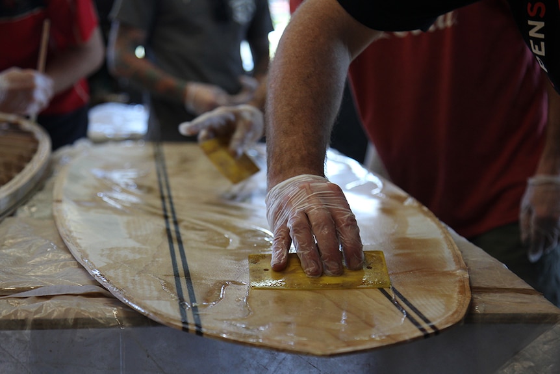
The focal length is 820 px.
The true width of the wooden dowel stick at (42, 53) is 1.2 cm.
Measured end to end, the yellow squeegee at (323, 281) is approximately 14.9 cm.
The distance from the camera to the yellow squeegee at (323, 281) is 86.8 cm.
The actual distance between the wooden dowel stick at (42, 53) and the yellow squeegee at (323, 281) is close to 79.1 cm.
